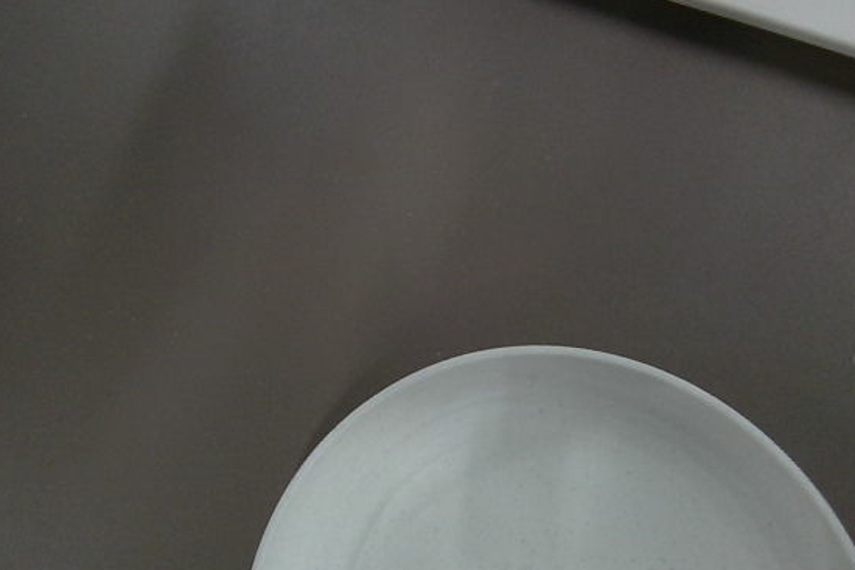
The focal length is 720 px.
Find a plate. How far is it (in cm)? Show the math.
Pixel: (579, 468)
Edge pixels: (271, 519), (837, 519)
Size in pixels = 837 - 271 = 566 px
True size ≈ 17.7 cm
Distance = focal length · true size / size in pixels = 720 · 17.7 / 566 = 22.5 cm
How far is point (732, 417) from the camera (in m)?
0.213
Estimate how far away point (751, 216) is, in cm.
25.0
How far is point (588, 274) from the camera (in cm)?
26.2
